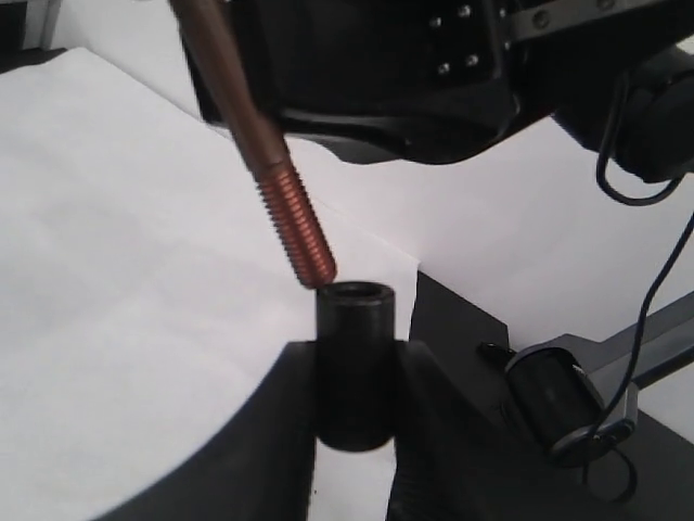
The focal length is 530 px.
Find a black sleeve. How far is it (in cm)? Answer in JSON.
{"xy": [355, 364], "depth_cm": 10.5}
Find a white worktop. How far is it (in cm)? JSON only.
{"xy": [120, 272], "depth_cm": 52.4}
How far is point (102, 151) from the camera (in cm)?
64.9
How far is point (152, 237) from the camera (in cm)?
58.3
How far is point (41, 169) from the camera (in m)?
0.57
